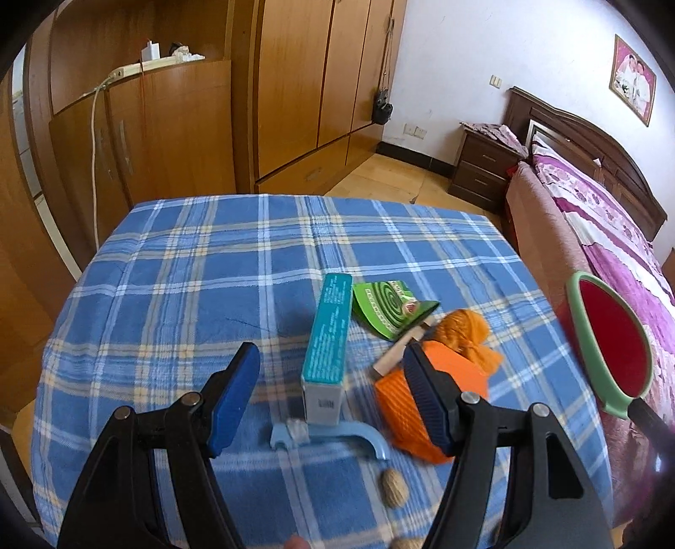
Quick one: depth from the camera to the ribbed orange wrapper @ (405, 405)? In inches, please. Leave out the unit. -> 5.3
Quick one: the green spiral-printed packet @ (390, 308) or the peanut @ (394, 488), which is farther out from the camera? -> green spiral-printed packet
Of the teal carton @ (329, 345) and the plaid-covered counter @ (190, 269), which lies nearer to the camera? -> teal carton
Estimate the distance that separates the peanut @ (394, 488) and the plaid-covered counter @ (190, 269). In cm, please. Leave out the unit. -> 24.7
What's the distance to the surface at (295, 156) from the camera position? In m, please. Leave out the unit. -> 0.915
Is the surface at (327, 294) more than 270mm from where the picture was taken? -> No
